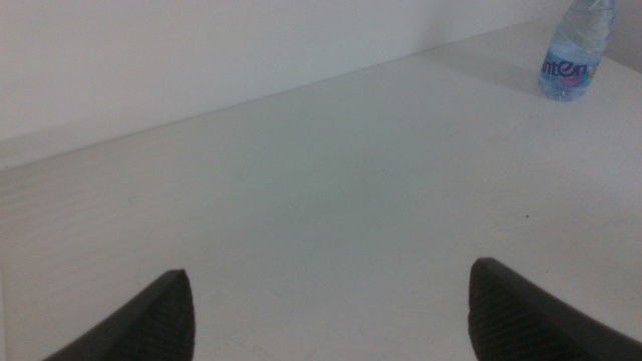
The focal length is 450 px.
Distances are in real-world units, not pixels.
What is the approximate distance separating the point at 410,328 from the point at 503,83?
428mm

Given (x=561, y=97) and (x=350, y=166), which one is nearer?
(x=350, y=166)

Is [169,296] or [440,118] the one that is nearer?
[169,296]

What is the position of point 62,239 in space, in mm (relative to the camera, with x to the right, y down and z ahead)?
(-265, 61, 469)

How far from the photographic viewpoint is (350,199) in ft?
1.632

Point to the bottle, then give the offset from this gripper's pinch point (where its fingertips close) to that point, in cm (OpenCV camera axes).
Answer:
(572,60), offset (31.1, -18.1, 45.4)

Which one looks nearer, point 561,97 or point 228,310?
point 228,310

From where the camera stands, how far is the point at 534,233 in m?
0.448

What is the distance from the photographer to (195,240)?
462mm

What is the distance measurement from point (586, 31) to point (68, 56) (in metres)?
0.598

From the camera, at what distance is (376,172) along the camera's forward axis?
1.733 ft

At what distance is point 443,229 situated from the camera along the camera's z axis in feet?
1.503

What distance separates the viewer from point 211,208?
1.627 ft

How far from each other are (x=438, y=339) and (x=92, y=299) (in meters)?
0.306

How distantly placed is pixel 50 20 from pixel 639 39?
2.928ft

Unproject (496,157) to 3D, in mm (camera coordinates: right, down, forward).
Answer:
(206, -26, 537)

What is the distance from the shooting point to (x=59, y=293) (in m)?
0.419

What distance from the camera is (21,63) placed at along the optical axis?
0.482m
